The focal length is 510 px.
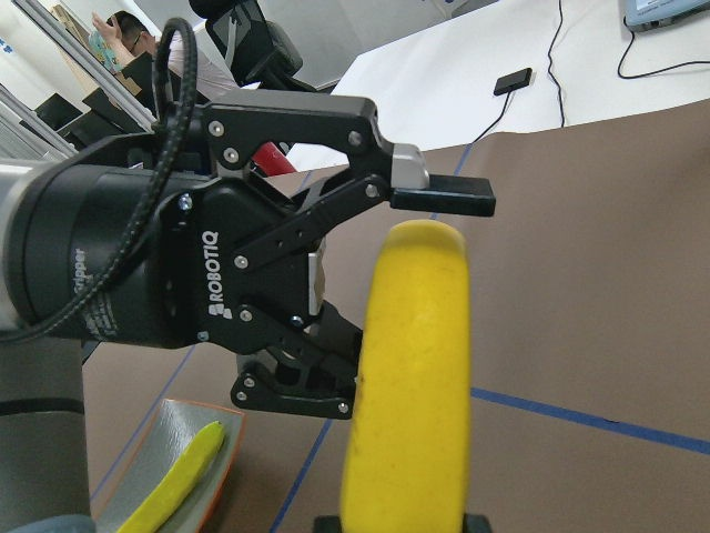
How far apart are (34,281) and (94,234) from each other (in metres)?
0.030

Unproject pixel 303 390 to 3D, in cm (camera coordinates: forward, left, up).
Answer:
(24.1, 2.4, -5.9)

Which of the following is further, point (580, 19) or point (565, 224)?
point (580, 19)

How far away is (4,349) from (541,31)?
1173 millimetres

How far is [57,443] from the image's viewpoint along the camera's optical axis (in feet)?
0.891

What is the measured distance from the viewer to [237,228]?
198 mm

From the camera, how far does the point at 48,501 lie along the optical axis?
0.867 ft

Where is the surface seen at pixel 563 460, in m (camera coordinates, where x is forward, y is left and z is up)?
(0.435, -0.177, -0.166)

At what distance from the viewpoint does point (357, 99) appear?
7.17 inches

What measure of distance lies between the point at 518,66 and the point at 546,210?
59.2 cm

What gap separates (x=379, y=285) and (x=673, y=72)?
2.798 feet

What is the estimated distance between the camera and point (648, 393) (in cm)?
42.7

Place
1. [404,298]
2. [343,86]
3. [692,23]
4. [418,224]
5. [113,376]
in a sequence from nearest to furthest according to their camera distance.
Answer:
[404,298]
[418,224]
[692,23]
[113,376]
[343,86]

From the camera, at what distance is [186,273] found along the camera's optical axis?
0.209 meters

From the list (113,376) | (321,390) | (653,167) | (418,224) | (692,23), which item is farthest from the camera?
(113,376)

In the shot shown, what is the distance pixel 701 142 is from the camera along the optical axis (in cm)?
55.1

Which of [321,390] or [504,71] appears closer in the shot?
[321,390]

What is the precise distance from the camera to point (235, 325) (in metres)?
0.220

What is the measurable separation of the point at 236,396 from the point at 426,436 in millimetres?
133

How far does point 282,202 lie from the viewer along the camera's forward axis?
0.669ft

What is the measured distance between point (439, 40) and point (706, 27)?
718 mm

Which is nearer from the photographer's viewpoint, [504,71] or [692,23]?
[692,23]

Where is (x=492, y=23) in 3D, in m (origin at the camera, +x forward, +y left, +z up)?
(1.282, -0.343, 0.604)
